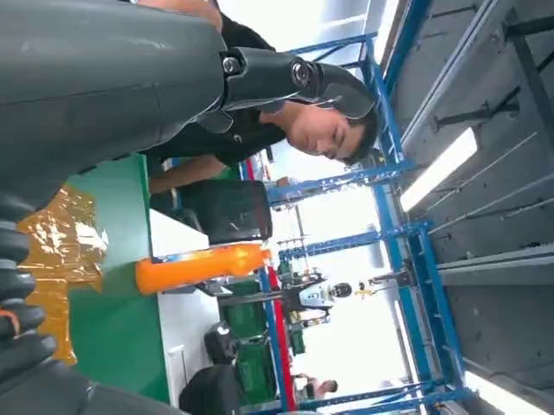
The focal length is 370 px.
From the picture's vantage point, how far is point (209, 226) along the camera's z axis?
70.07 inches

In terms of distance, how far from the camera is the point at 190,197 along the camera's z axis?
178.0cm

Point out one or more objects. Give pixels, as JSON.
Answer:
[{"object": "yellow sheet", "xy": [67, 250]}]

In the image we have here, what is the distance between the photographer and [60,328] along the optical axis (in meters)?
0.504

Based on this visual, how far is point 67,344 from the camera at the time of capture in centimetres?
51.3
